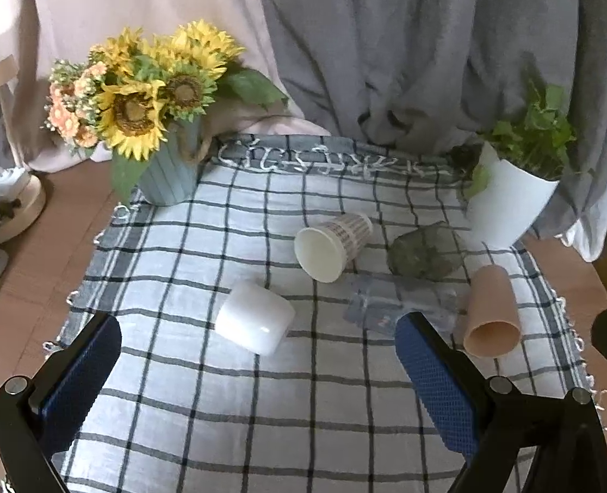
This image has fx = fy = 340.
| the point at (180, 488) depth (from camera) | 0.239 m. |
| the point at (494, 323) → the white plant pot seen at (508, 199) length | 0.183 m. |
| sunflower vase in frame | Yes. |
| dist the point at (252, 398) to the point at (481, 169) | 0.417 m. |
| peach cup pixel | (494, 312) |
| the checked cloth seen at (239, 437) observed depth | 0.286 m. |
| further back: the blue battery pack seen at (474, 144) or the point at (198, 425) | Not in this picture. |
